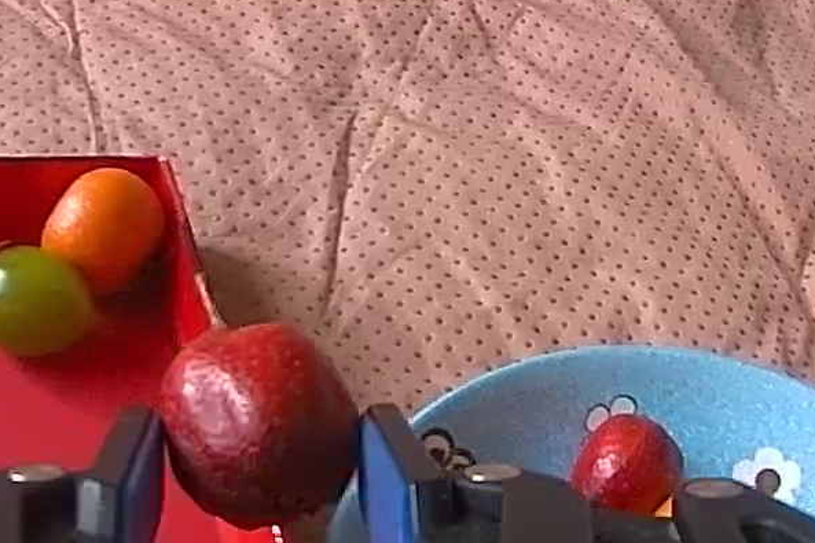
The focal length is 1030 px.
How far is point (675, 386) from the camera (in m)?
0.28
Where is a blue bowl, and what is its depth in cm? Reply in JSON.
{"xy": [745, 424], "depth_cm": 27.7}
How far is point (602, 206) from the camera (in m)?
0.35
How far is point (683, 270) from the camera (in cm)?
32.6
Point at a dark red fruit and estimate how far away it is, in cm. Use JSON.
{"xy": [256, 411], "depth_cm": 14.1}
